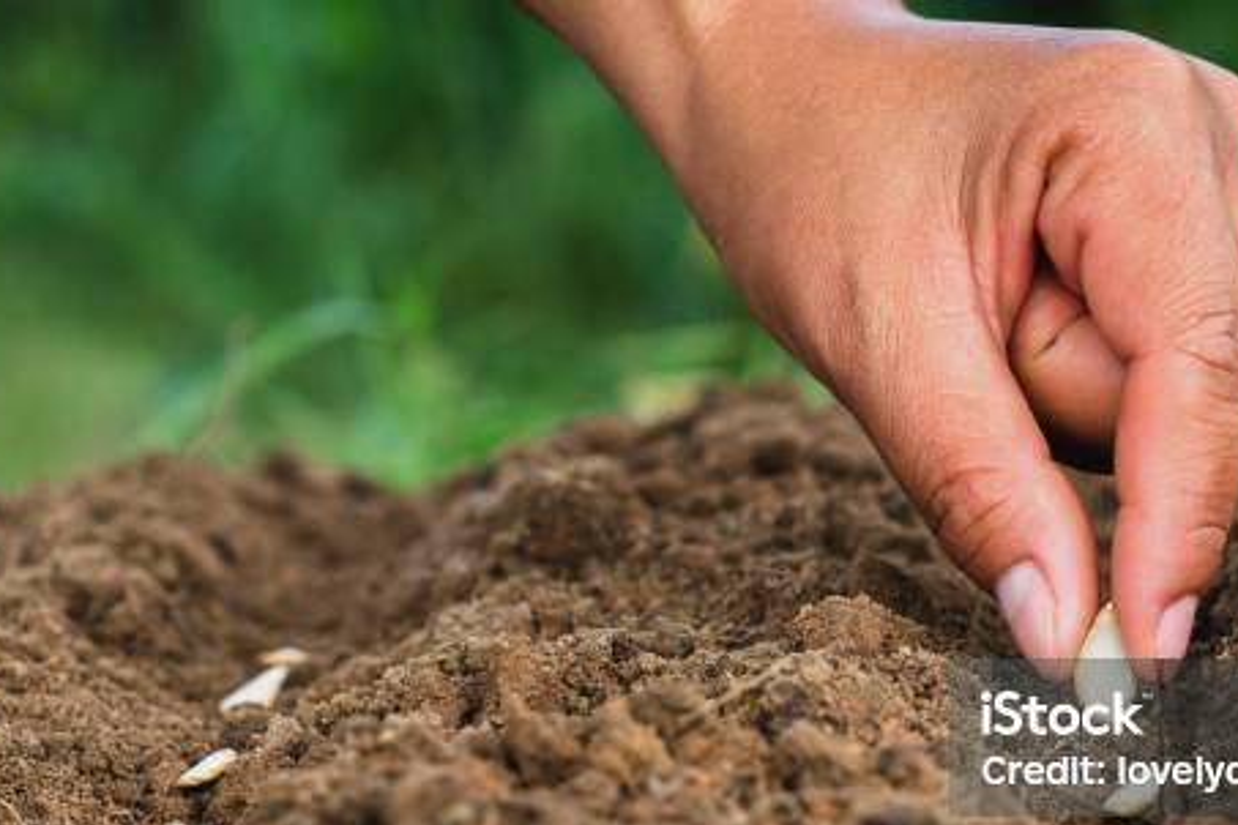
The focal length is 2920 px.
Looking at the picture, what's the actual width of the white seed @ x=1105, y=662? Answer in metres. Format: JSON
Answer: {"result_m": 0.008}
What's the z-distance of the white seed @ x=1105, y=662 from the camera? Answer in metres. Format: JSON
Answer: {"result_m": 0.488}
